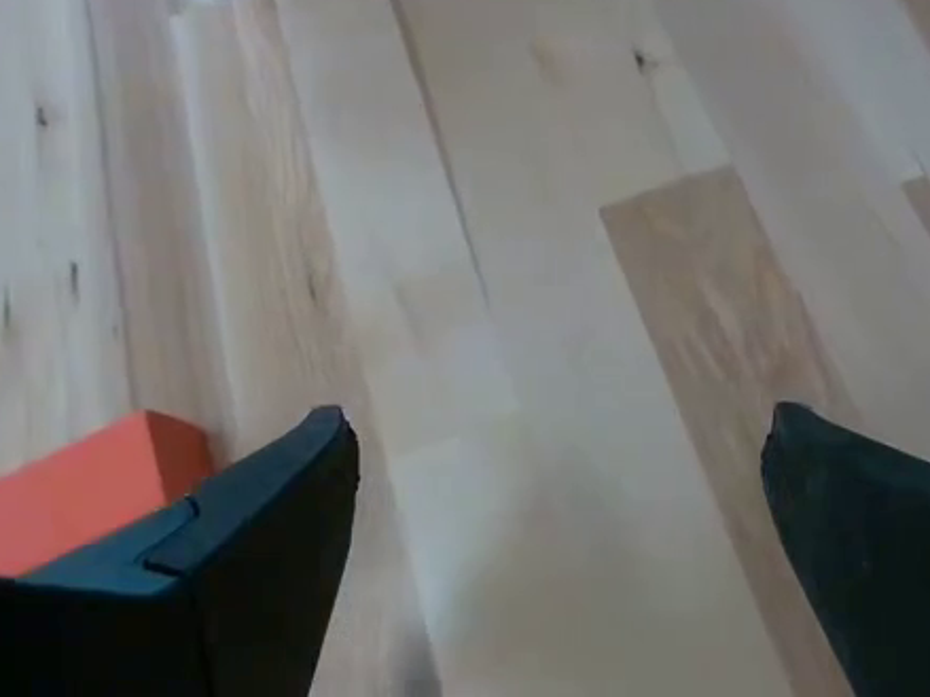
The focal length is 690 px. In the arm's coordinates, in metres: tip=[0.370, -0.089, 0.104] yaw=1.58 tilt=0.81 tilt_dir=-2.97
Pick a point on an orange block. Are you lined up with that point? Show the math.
Orange block: pixel (79, 496)
Where the gripper would land, going straight down: (588, 528)
Offset right in the picture ≈ -0.132 m
Offset up in the picture ≈ 0.005 m
Picture right, in the arm's axes = (cos(yaw), sin(yaw)) = (cos(1.58), sin(1.58)) = (-0.009, 1.000)
Picture up, in the arm's axes = (-sin(yaw), cos(yaw)) = (-1.000, -0.009)
Move = offset right × picture right + offset up × picture up = -0.132 × (-0.009, 1.000) + 0.005 × (-1.000, -0.009) = (-0.004, -0.132) m
Target = tip + move = (0.370, -0.089) + (-0.004, -0.132) = (0.366, -0.221) m
Distance to move = √((-0.004)² + (-0.132)²) = 0.132 m
Lined up (within 0.02 m)? 0.132 ≥ 0.02, so no
